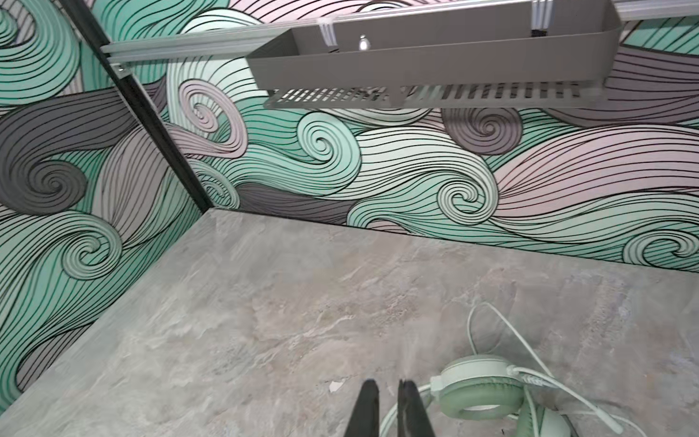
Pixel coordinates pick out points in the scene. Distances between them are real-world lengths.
est. distance the spot at pixel (585, 168) to the spot at pixel (260, 180) - 68.7 centimetres
the spot at pixel (585, 168) observed depth - 45.4 centimetres
the spot at pixel (439, 85) distance from lens - 31.9 centimetres
distance camera to the spot at pixel (616, 296) - 46.6 centimetres
greater camera distance (the spot at pixel (604, 432), the spot at pixel (36, 13)) - the spot at pixel (36, 13)
the spot at pixel (36, 13) to the spot at pixel (616, 296) dist - 111.1 centimetres
viewer distance to the spot at pixel (260, 180) - 82.4 centimetres
